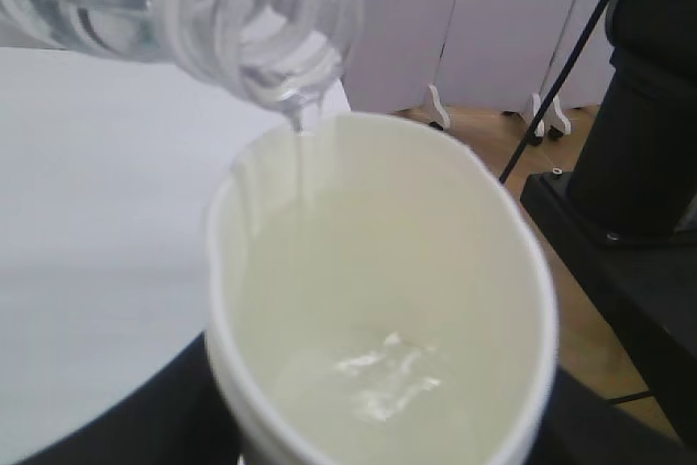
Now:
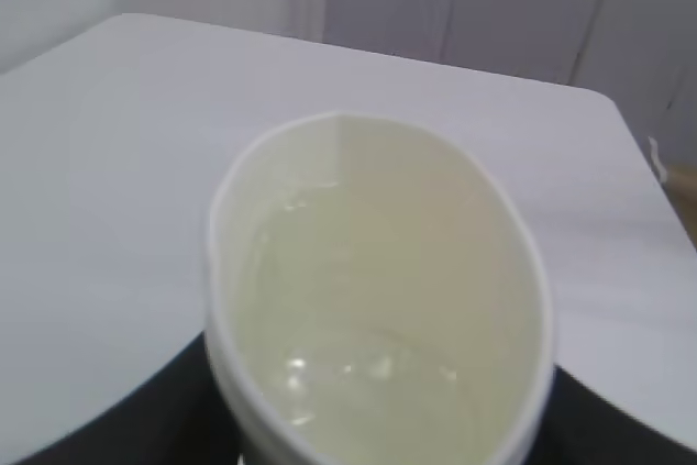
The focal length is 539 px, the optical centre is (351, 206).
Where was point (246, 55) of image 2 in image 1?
out of view
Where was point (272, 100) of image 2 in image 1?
out of view
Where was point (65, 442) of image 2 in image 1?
on the gripper
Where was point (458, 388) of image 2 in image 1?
moved
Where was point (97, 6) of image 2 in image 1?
out of view
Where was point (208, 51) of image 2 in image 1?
out of view
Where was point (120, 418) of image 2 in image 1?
on the gripper
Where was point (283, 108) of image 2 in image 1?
out of view
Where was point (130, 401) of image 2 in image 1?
on the gripper
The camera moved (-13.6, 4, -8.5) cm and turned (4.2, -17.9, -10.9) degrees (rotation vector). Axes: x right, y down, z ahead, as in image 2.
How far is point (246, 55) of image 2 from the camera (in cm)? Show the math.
Match in image 1: out of view, so can't triangulate
Estimated depth ≈ 59.4 cm
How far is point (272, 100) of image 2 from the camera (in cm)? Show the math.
Match in image 1: out of view, so can't triangulate
Estimated depth ≈ 51.0 cm
